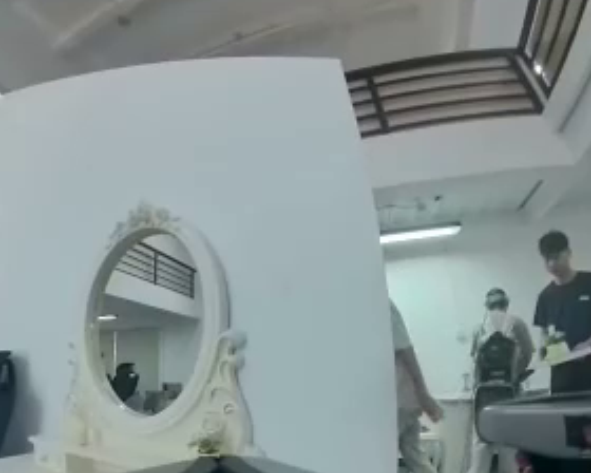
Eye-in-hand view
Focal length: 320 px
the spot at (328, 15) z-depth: 14.8 ft
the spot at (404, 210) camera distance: 12.0 ft
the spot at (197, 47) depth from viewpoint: 15.0 ft
